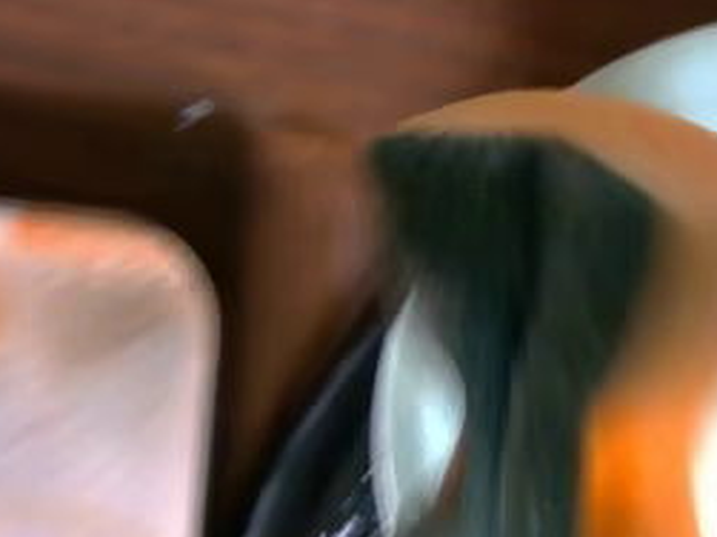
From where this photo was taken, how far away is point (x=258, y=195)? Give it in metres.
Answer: The camera is 0.245 metres from point (x=258, y=195).
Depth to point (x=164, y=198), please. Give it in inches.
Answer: 9.8 inches or so.
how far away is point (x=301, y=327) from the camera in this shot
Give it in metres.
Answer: Maybe 0.247 metres.
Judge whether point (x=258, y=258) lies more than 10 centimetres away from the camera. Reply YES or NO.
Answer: YES
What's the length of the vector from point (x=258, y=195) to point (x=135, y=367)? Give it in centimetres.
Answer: About 5.3 centimetres apart.
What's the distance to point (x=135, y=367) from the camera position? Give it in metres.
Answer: Looks like 0.249 metres.
